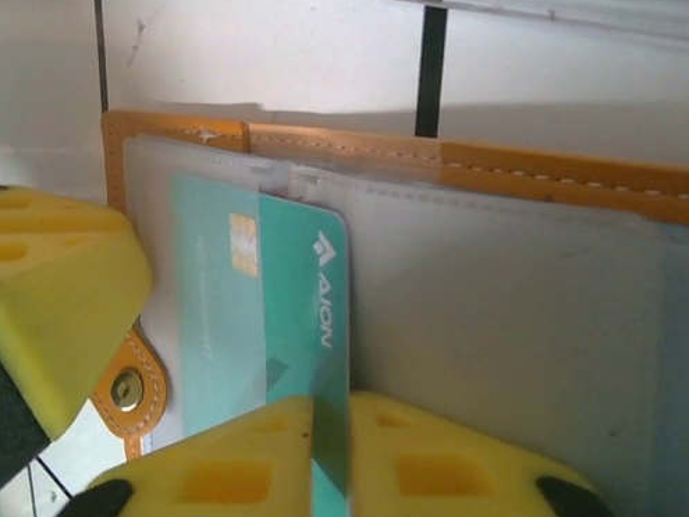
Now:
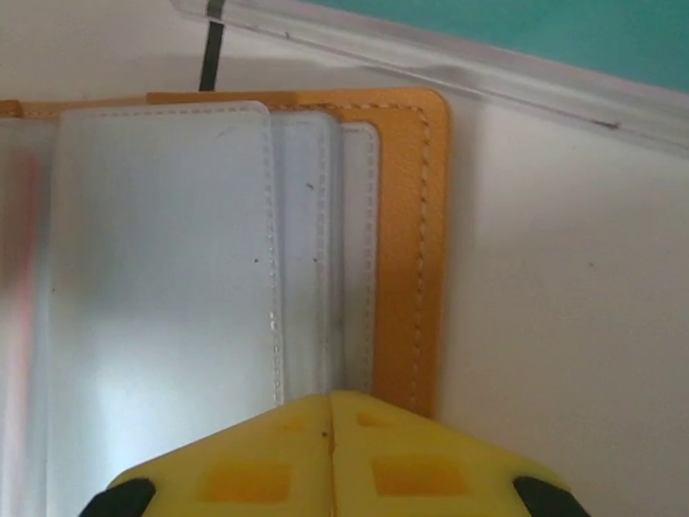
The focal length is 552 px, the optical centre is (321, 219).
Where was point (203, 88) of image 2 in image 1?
[424, 99]
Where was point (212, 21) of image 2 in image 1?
[428, 6]
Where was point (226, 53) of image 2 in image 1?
[453, 48]
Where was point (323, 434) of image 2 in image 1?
on the gripper
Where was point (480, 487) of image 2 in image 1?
on the gripper
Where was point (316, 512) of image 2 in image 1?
on the gripper
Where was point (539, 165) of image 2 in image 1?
out of view
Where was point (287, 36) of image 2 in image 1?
[550, 17]
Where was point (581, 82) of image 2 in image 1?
out of view
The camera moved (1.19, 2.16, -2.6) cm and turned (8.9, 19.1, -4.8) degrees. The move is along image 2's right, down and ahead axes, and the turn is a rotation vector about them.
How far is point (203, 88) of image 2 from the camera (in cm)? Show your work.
Match in image 1: (424, 99)
Lens distortion: small
With the camera's turn undone = (424, 99) rotated by (-8.9, -19.1, 4.8) degrees = (244, 189)
Parallax in y = 189 - 88 = 101 px
Pixels from centre = 189 - 219 = -30 px
Depth = (focal length × move down - pixels from centre × move ahead) / parallax = (552 × 2.16 - (-30) × (-2.6)) / 101 = (1192.32 - 78) / 101 = 1114.32 / 101 = 11.0 cm
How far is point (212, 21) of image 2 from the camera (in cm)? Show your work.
Match in image 1: (428, 6)
Lens distortion: small
With the camera's turn undone = (428, 6) rotated by (-8.9, -19.1, 4.8) degrees = (254, 104)
Parallax in y = 104 - 21 = 83 px
Pixels from centre = 104 - 219 = -115 px
Depth = (focal length × move down - pixels from centre × move ahead) / parallax = (552 × 2.16 - (-115) × (-2.6)) / 83 = (1192.32 - 299) / 83 = 893.32 / 83 = 10.8 cm
